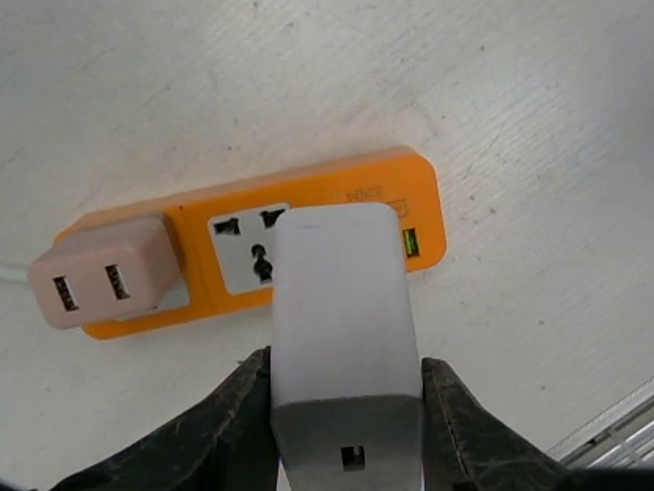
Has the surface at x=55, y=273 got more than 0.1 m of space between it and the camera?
yes
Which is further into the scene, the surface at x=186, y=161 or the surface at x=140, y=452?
the surface at x=186, y=161
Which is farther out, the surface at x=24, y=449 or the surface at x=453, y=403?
the surface at x=24, y=449
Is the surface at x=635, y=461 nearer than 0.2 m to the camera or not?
no
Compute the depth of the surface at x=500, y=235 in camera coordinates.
0.294 m
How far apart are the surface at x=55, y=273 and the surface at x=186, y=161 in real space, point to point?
0.087 m
